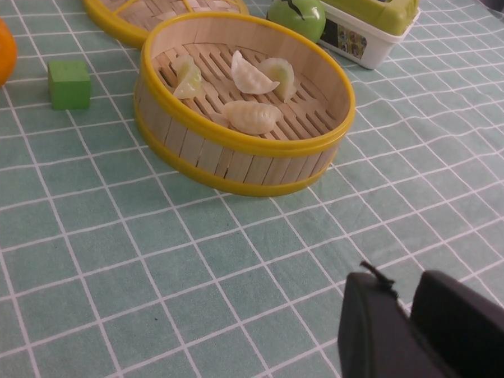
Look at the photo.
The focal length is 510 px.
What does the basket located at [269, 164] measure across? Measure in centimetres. 19.9 centimetres, roughly.
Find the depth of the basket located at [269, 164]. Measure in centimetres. Close to 44.9 centimetres.
